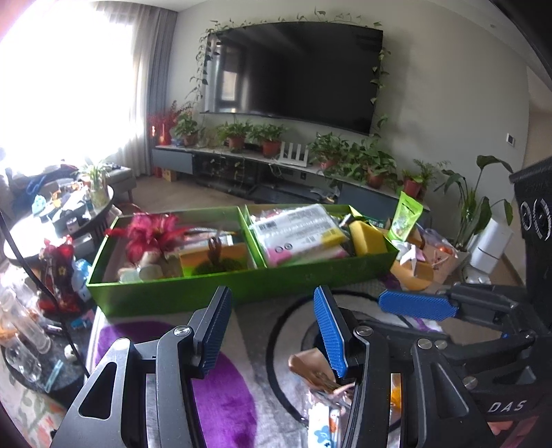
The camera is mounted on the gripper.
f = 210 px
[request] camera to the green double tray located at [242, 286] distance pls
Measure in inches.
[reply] 11.5 in
